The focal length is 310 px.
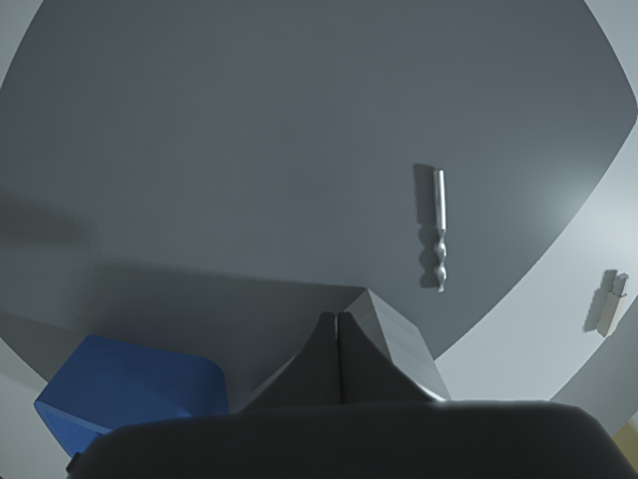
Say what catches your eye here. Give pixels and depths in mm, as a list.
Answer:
- plug (613, 305): 159 mm
- bin (126, 390): 128 mm

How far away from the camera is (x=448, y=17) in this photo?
106mm

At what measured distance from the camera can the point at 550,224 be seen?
0.470 ft

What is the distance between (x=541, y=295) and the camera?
0.161m

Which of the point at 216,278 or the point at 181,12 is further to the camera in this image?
the point at 216,278

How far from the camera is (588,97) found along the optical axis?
117 mm

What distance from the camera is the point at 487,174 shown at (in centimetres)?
13.3

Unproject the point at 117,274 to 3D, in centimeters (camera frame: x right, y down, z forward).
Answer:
(-11.1, 1.9, 14.5)

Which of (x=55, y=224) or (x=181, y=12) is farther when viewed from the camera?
(x=55, y=224)

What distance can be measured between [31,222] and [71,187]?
0.047 m

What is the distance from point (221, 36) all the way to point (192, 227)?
88 millimetres

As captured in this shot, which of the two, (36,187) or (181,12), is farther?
(36,187)

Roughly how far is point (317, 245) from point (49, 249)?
0.536 feet

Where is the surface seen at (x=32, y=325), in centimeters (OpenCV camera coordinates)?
(-22.0, 6.6, 15.9)

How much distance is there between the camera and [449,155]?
0.130 metres

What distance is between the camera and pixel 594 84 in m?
0.114

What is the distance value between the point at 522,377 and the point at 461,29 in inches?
9.37

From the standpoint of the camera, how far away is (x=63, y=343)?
0.537 ft
